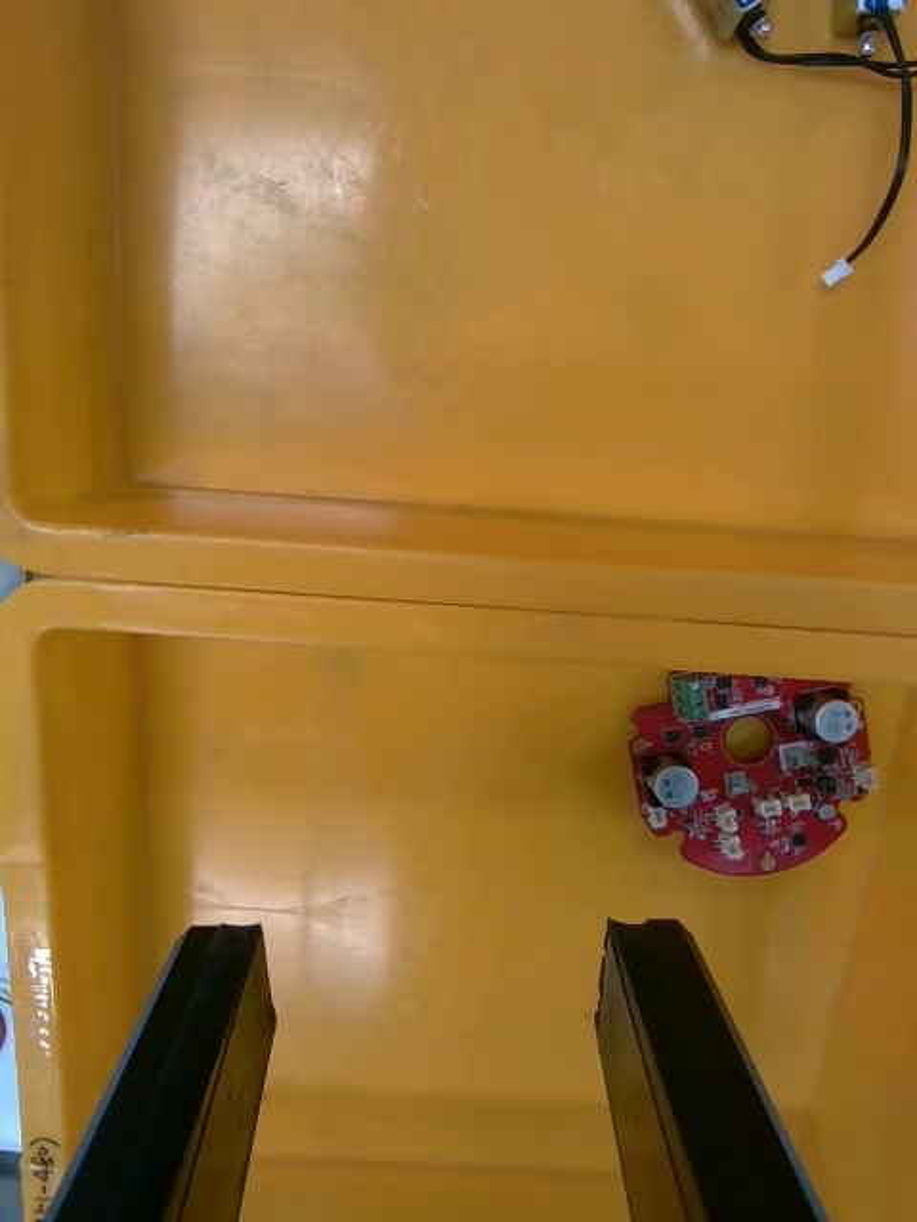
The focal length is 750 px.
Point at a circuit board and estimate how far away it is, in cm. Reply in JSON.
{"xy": [747, 768], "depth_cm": 28.7}
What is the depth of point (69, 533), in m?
0.21
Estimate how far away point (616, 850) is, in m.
0.31
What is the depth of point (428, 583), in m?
0.21
